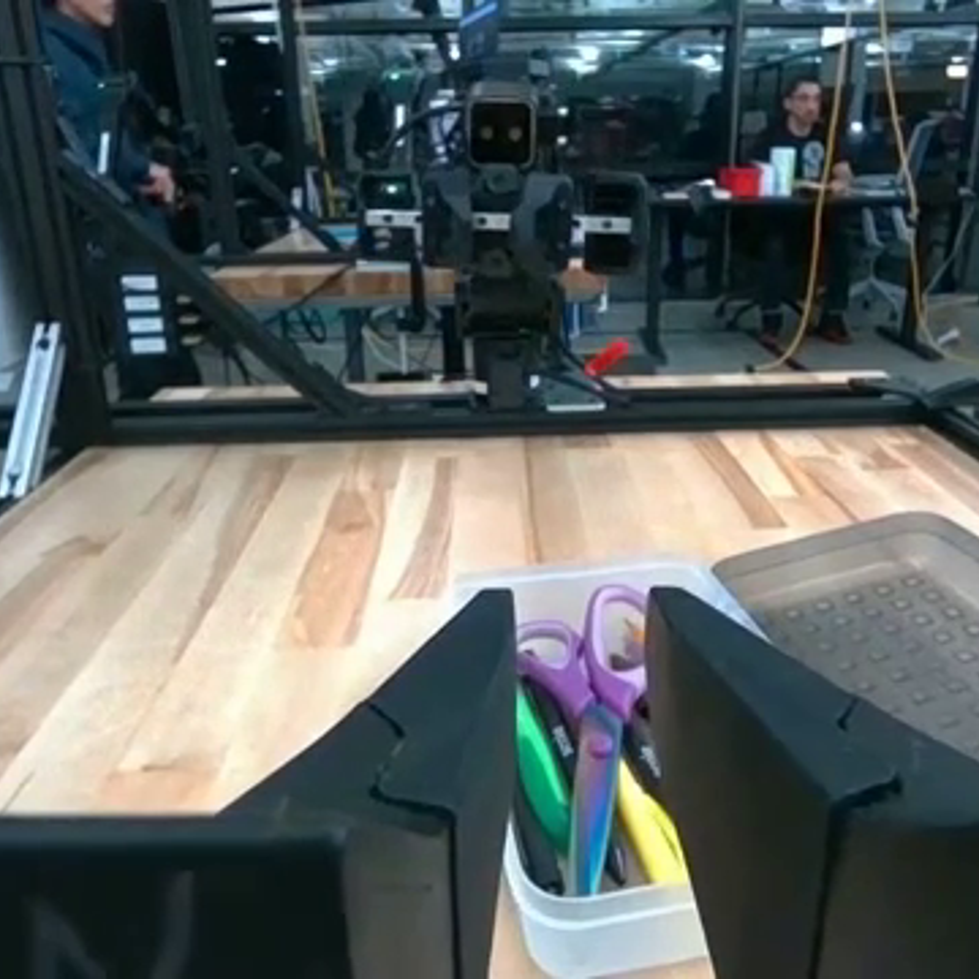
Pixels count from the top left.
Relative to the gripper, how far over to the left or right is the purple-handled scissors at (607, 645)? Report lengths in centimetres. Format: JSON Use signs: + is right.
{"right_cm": 3.2}

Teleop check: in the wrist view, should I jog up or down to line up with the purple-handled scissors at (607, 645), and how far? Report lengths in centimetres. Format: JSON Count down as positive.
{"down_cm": 17.3}

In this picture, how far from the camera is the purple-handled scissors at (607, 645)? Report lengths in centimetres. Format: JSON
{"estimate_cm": 44.3}

